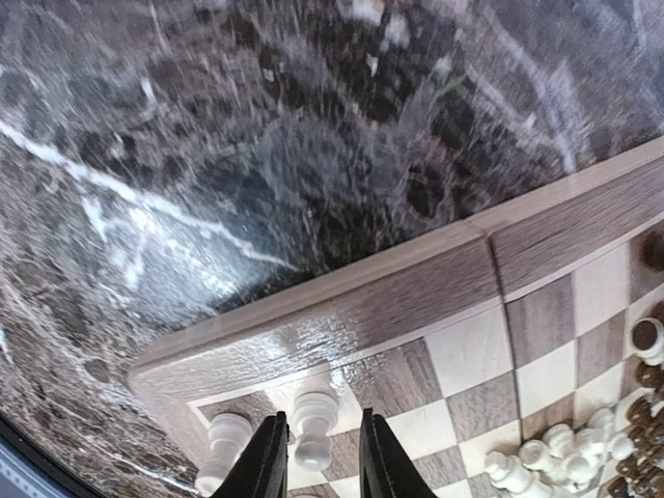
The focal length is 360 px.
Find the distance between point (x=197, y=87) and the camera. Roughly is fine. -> 0.11 meters
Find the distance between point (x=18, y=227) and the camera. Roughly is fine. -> 0.13 meters
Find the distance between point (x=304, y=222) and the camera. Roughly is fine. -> 0.13 meters
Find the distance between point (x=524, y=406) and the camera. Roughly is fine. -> 0.12 meters
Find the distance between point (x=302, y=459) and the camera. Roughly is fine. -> 0.09 meters
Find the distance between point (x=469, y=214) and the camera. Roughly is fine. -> 0.12 meters
